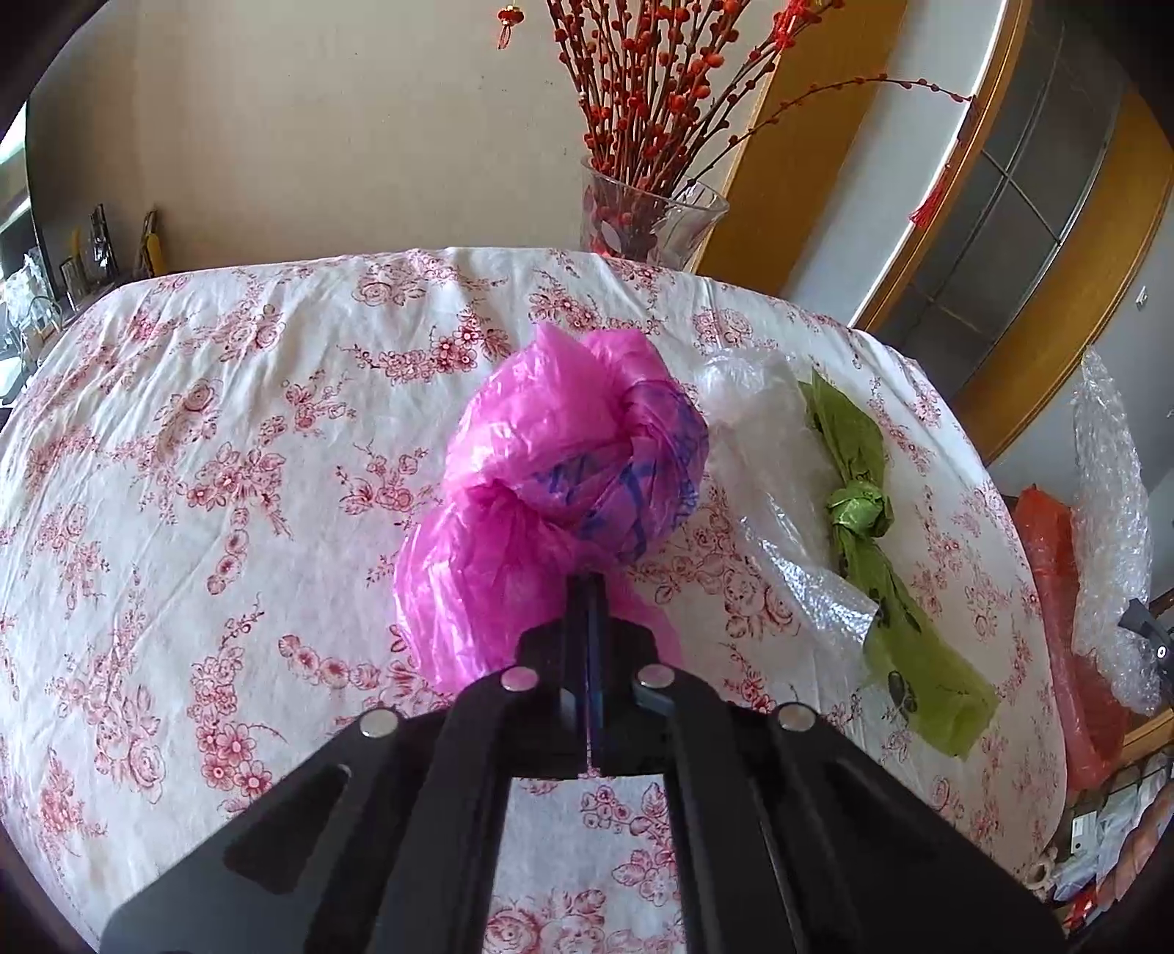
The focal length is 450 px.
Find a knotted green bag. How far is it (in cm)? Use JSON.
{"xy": [874, 529], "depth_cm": 15.5}
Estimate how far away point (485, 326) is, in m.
0.188
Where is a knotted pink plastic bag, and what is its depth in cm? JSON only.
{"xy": [566, 470], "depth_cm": 10.3}
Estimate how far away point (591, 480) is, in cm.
10.5
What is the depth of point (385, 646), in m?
0.111
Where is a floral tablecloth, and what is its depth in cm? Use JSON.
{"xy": [221, 441], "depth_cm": 13.1}
